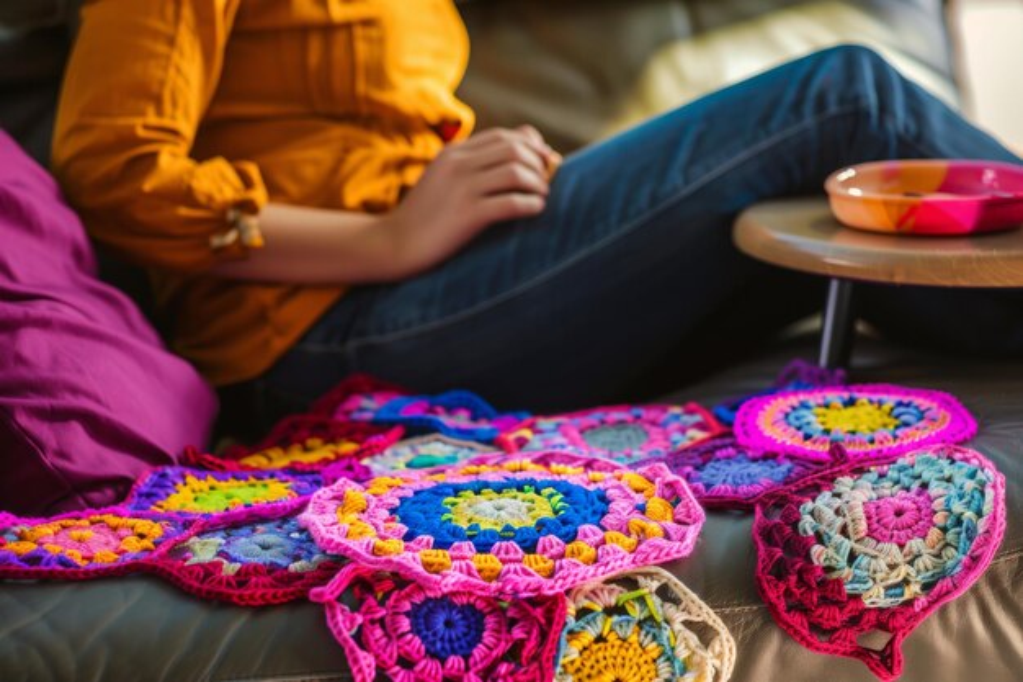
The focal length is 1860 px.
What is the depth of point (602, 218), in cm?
147.9
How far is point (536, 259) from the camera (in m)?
1.485
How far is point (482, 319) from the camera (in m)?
1.495
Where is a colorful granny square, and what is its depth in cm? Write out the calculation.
Position in the image: (510, 522)
Edges: (308, 525), (703, 519)
Size in pixels = √((703 - 308)² + (525 - 519)²) = 395 px
Actual size ≈ 25.4 cm
Depth = focal length × actual size / size in pixels = 1860 × 25.4 / 395 = 119.6 cm
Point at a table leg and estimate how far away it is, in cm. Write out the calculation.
Position in the image: (837, 324)
Edges: (834, 368), (842, 280)
Size in pixels = √((842 - 834)² + (368 - 280)²) = 88 px
Actual size ≈ 6.9 cm
Depth = focal length × actual size / size in pixels = 1860 × 6.9 / 88 = 145.8 cm
